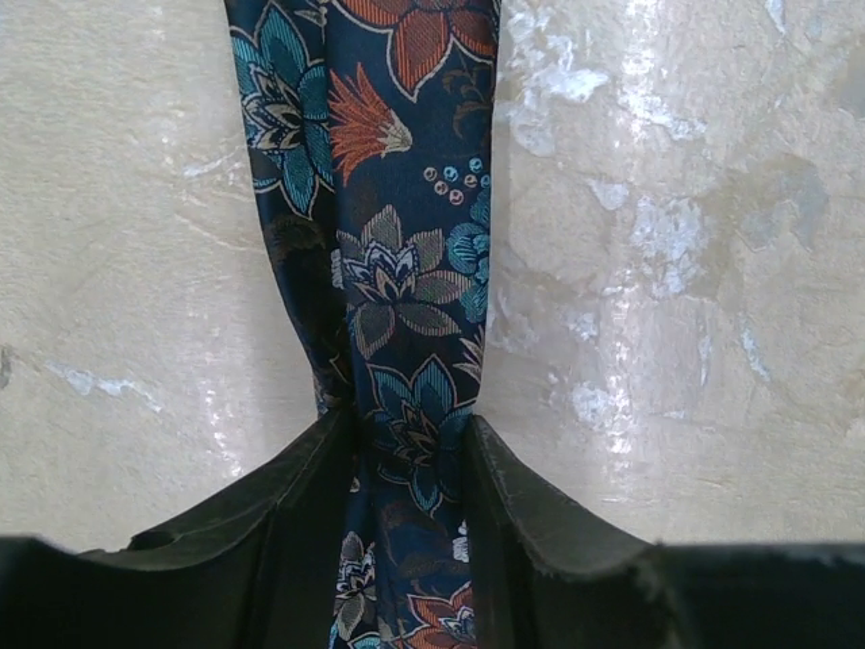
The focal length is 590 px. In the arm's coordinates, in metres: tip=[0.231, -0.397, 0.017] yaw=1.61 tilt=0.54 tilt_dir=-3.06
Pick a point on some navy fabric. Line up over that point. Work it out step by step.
Navy fabric: pixel (365, 73)
Where the gripper would land: (405, 423)
Offset right in the image ≈ -0.007 m
Offset up in the image ≈ 0.081 m
Image right, in the arm's axes = (cos(yaw), sin(yaw)) = (cos(1.61), sin(1.61)) = (-0.039, 0.999)
Image up, in the arm's axes = (-sin(yaw), cos(yaw)) = (-0.999, -0.039)
Move = offset right × image right + offset up × image up = -0.007 × (-0.039, 0.999) + 0.081 × (-0.999, -0.039) = (-0.081, -0.010) m
Target = tip + move = (0.231, -0.397) + (-0.081, -0.010) = (0.150, -0.407) m
Length of the move = √((-0.081)² + (-0.010)²) = 0.082 m
Lined up to begin with (within 0.02 m)? 0.082 ≥ 0.02, so no
